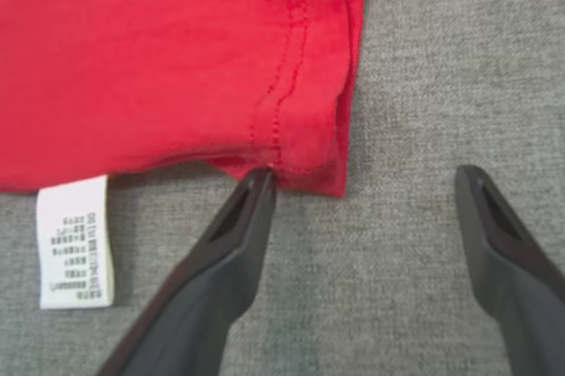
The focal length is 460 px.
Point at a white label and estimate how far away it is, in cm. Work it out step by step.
Pixel: (69, 208)
Opposite edges: (71, 184), (77, 308)
Size in the image = sqrt((77 - 71)^2 + (308 - 184)^2) = 124 px
True size: about 3.0 cm
Depth = focal length * true size / size in the image = 460 * 3.0 / 124 = 11.1 cm
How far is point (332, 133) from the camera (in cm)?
10.2
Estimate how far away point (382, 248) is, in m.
0.100
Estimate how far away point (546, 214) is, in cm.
9.6
